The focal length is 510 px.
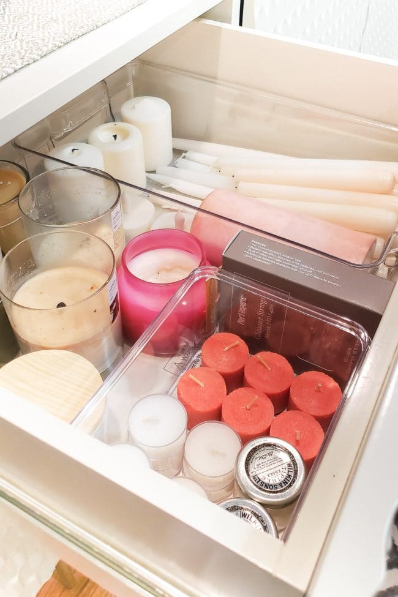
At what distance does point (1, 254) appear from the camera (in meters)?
0.58

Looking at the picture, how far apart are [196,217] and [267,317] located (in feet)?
0.57

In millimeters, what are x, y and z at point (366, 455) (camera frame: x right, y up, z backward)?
(94, -89, -289)

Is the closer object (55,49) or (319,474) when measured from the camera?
(319,474)

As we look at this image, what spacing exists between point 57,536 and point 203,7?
665 millimetres

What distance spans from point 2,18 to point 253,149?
1.39 feet

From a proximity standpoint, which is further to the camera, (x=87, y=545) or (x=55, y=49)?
(x=55, y=49)

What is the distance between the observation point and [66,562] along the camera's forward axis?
50cm

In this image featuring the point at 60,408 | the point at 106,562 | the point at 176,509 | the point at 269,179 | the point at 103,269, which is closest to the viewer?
the point at 176,509

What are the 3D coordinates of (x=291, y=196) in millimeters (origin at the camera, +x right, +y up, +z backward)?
(130, 144, -722)

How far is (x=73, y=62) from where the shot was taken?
0.50 meters

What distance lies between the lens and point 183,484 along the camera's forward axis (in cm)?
50

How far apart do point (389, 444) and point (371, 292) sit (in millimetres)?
255

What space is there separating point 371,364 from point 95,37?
0.44 m

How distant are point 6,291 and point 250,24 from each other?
1.95 ft

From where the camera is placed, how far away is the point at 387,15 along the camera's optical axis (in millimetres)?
1357

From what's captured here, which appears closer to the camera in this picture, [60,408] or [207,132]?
[60,408]

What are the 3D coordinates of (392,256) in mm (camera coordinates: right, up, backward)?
(233, 51, -618)

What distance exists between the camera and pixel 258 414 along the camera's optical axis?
542 mm

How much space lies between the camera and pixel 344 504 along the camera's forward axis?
27 centimetres

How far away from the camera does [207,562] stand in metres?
0.32

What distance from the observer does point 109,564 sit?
39 cm

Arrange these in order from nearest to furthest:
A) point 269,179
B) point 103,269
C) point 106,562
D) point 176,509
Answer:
1. point 176,509
2. point 106,562
3. point 103,269
4. point 269,179
